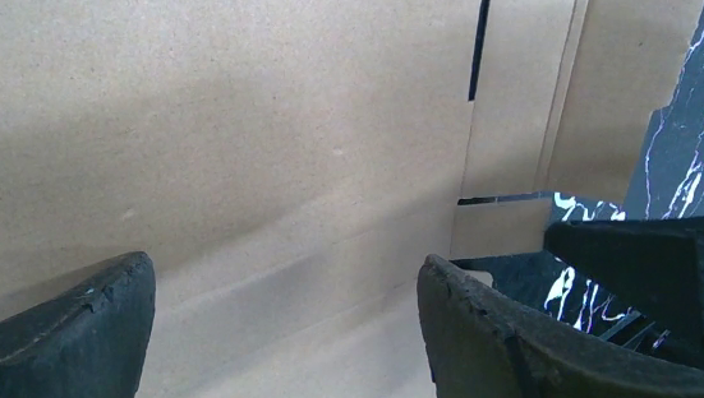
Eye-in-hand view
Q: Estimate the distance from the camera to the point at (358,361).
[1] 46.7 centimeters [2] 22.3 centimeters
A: [2]
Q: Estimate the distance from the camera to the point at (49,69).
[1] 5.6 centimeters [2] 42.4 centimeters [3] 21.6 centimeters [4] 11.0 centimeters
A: [4]
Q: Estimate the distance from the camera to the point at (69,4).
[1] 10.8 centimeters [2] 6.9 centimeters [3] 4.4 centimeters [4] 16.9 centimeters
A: [1]
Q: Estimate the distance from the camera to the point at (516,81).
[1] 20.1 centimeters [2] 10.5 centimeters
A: [1]
